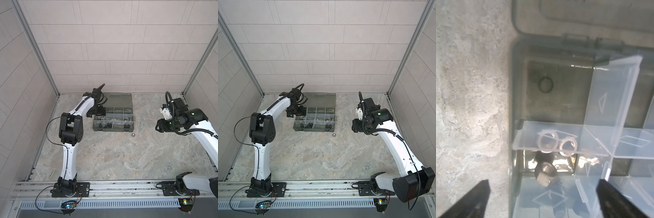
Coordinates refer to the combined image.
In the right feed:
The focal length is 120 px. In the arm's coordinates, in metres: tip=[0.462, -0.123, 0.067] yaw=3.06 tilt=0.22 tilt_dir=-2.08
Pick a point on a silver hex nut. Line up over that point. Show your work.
Silver hex nut: pixel (545, 173)
Going straight down, the gripper lands at: (538, 148)
Offset right in the image ~ 0.008 m
Offset up in the image ~ -0.025 m
Image right, in the arm's axes = (cos(yaw), sin(yaw)) = (cos(3.06), sin(3.06)) = (-0.997, 0.082)
Image up, in the arm's axes = (-sin(yaw), cos(yaw)) = (-0.082, -0.997)
Move = offset right * image right + offset up * image up = 0.008 * (-0.997, 0.082) + (-0.025) * (-0.082, -0.997) = (-0.006, 0.026) m
Goal = tip + move = (0.462, -0.123) + (-0.006, 0.026) = (0.456, -0.097) m
Distance to move = sqrt((-0.006)**2 + 0.026**2) = 0.027 m
Lined up to begin with (within 0.02 m)? 0.027 >= 0.02, so no
